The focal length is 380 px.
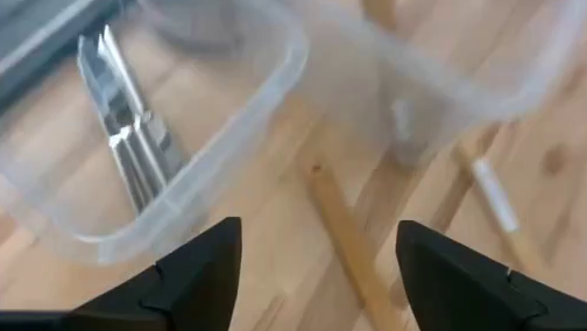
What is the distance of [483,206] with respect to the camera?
0.372m

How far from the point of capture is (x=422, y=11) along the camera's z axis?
1.516ft

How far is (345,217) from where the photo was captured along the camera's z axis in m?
0.350

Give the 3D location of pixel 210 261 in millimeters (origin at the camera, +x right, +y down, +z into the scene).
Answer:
(-17, 20, 77)

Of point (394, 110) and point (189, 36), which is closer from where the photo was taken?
point (394, 110)

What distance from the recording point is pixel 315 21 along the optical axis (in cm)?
27.0

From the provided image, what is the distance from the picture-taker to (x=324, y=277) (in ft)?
1.081

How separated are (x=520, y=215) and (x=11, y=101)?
0.507 metres

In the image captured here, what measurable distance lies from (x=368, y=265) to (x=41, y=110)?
0.342 metres

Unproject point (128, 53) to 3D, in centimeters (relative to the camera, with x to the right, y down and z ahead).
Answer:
(-17.3, -11.8, 39.3)

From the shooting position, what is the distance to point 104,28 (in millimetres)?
398

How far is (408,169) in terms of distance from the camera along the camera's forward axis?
379 mm

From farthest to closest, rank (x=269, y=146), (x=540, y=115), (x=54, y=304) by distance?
(x=540, y=115) → (x=269, y=146) → (x=54, y=304)

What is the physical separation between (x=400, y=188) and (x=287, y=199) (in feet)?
0.367

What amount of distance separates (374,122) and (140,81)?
0.780ft

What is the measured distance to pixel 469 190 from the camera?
0.378m

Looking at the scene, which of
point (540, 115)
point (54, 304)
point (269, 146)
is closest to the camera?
point (54, 304)

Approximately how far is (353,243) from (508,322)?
0.932 feet

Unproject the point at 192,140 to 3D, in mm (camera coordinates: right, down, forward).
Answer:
(-98, -24, 365)

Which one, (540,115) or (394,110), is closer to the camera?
(394,110)

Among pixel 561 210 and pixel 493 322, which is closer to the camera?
pixel 493 322

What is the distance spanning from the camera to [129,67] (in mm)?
387

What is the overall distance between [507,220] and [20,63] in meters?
0.493
